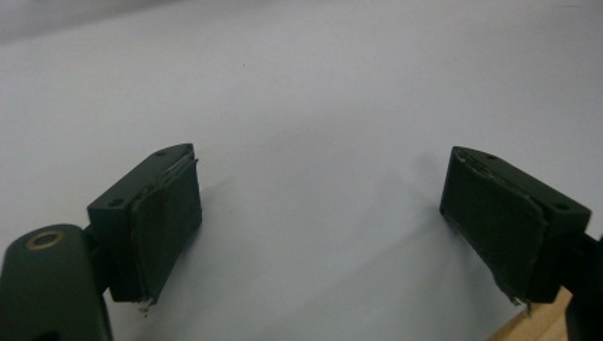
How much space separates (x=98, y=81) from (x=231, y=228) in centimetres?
9.6

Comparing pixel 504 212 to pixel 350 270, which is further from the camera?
pixel 350 270

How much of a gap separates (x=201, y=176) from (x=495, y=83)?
13.8 cm

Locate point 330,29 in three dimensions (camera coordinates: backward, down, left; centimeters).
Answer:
(-16.3, -7.5, -1.5)

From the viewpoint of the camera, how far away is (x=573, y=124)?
13.0cm

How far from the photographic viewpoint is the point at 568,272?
2.42 inches

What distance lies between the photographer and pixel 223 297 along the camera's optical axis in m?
0.09

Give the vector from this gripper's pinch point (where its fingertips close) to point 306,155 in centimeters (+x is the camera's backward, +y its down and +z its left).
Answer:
(-0.6, -0.8, 0.8)

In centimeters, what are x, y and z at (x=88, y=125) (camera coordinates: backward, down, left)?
(-12.2, -1.8, 8.5)

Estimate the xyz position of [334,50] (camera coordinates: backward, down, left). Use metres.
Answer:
(-0.153, -0.060, -0.016)

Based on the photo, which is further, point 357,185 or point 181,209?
point 357,185

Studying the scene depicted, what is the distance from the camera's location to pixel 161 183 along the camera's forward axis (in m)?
0.07

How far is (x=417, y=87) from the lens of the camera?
0.14 meters

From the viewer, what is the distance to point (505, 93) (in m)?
0.14

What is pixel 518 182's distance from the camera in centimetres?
7.0

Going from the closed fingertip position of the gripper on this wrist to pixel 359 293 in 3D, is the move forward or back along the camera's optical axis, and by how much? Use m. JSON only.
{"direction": "back", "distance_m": 0.021}

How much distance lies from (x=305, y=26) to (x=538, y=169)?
0.415 ft

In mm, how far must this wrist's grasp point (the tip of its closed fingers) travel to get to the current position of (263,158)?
25

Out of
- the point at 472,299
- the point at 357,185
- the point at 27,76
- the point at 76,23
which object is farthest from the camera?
the point at 76,23

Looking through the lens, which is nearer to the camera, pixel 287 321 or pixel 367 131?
pixel 287 321

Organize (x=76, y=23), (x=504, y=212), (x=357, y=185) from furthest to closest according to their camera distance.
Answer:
1. (x=76, y=23)
2. (x=357, y=185)
3. (x=504, y=212)

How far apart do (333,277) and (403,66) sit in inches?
4.22

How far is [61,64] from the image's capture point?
0.14 meters

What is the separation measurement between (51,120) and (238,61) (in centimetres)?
8.1

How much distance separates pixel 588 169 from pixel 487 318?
7.7cm

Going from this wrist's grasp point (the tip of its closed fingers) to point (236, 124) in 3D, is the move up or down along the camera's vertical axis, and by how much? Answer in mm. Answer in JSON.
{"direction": "up", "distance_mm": 21}

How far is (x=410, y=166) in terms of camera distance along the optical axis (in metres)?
0.12
